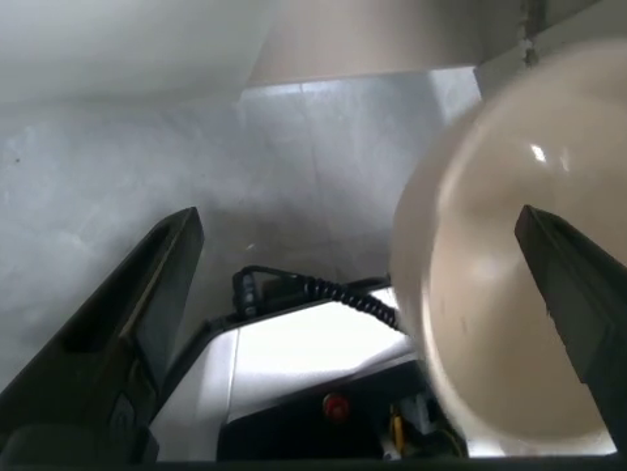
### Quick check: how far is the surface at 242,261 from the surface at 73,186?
roughly 0.258 meters

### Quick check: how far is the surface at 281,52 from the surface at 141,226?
roughly 0.318 meters

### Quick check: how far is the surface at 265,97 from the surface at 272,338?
roughly 0.390 meters

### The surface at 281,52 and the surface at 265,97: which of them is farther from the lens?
The surface at 265,97, by depth.

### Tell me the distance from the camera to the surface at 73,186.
The camera is 0.605 meters from the surface at 73,186.

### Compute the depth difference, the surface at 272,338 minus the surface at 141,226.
That's about -0.182 meters.

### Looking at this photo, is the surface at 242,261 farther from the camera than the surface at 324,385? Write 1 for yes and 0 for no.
1

